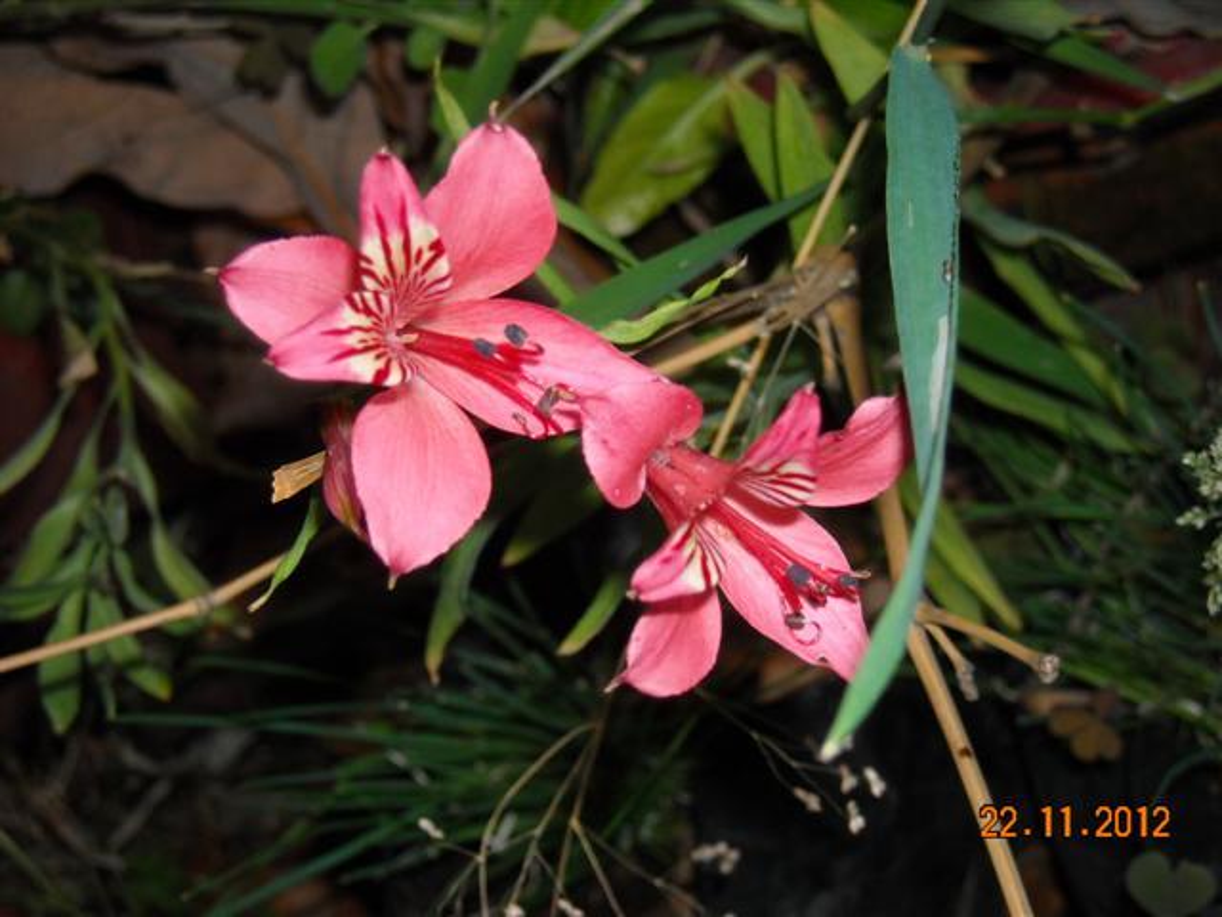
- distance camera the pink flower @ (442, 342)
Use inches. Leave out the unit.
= 10.9
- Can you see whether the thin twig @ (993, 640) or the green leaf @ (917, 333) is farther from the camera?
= thin twig
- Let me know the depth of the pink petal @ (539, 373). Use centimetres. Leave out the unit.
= 27.0
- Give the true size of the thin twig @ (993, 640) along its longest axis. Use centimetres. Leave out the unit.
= 2.4
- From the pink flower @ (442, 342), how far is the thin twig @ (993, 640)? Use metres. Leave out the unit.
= 0.101
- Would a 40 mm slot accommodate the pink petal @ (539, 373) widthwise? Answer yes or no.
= yes
